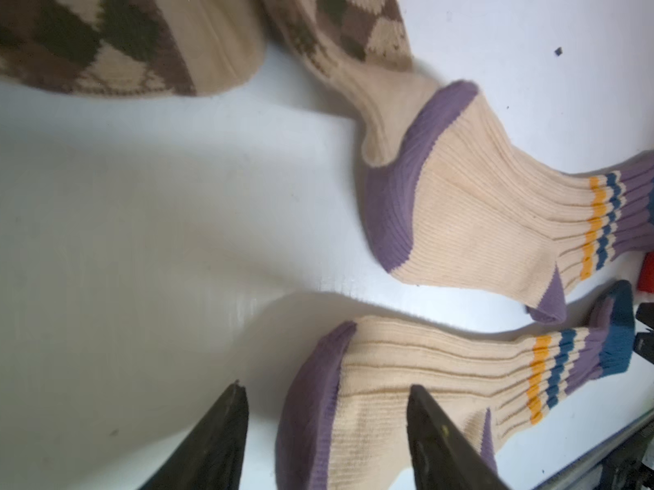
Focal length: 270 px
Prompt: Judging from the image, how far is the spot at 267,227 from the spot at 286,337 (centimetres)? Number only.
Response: 4.2

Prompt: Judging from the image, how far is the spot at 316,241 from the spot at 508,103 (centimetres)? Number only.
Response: 11.9

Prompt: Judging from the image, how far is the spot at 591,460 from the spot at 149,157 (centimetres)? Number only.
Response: 42.2

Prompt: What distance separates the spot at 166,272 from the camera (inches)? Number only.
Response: 3.4

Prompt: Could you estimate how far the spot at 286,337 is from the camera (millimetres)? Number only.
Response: 108

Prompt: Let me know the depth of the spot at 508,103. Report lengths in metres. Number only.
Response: 0.137

